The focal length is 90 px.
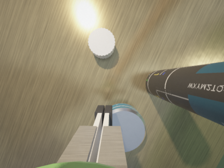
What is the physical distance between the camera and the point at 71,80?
0.179 meters

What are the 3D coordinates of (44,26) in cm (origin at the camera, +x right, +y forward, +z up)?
(-13.3, 17.0, 11.3)

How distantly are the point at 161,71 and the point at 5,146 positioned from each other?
354mm

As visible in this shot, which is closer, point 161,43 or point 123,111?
point 123,111

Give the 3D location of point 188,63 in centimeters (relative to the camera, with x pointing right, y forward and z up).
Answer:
(15.9, 18.0, 4.3)

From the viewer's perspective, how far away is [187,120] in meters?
0.190

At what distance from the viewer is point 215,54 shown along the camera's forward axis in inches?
7.04

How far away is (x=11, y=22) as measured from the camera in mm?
169

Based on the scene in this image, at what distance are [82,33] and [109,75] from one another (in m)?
0.098

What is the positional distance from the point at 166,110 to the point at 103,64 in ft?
0.550

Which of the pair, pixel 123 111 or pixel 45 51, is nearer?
pixel 123 111

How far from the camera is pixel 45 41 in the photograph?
0.565ft

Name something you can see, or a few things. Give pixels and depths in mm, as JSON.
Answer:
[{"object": "cap", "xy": [102, 43], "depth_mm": 150}, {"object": "can", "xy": [129, 125], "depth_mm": 153}]

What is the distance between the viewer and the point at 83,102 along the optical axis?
0.184m

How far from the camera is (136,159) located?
0.196 m

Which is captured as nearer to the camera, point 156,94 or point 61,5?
point 156,94

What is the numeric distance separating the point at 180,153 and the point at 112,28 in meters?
0.310

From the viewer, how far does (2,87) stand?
0.587 feet
